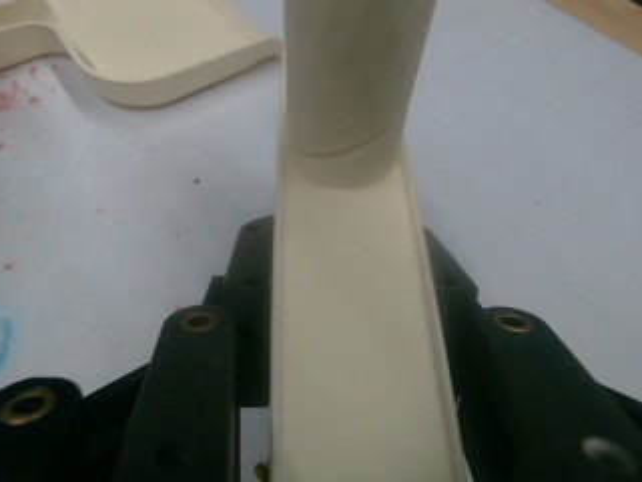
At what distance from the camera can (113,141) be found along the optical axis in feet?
0.68

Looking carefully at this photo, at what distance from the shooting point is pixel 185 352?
0.06m

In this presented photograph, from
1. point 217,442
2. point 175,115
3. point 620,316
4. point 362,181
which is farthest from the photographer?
point 175,115

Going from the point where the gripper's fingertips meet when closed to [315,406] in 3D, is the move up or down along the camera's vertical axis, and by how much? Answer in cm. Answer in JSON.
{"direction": "down", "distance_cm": 2.0}

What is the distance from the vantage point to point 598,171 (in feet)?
0.75

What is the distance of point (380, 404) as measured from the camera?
6.9 cm

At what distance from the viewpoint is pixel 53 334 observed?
157mm

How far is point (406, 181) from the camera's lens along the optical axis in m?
0.10

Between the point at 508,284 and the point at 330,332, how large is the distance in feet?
0.45

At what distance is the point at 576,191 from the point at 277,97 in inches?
6.24

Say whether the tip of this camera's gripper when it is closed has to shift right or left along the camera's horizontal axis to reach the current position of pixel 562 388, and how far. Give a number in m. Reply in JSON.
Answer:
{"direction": "right", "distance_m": 0.030}

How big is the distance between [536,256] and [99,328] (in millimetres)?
185

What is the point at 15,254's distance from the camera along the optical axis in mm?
172

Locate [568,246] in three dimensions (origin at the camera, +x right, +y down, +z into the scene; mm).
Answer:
(112, 2, 203)

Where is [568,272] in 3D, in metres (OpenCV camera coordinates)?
(0.108, 0.014, 0.196)

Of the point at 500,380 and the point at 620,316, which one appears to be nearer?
the point at 500,380

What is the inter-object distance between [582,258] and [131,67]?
0.24 metres

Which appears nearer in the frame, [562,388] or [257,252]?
[562,388]

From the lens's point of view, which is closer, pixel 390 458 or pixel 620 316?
pixel 390 458

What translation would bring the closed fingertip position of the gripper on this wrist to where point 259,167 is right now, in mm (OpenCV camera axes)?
(-32, -42, 95)

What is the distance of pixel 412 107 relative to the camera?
0.788 ft

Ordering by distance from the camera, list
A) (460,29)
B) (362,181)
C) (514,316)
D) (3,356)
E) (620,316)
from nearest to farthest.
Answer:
1. (514,316)
2. (362,181)
3. (3,356)
4. (620,316)
5. (460,29)

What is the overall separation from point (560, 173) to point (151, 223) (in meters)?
0.20

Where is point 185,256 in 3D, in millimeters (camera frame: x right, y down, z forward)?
(-57, 6, 179)

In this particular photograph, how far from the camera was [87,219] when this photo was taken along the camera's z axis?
183mm

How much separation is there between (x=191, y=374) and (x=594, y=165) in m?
0.24

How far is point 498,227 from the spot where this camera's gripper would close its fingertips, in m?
0.12
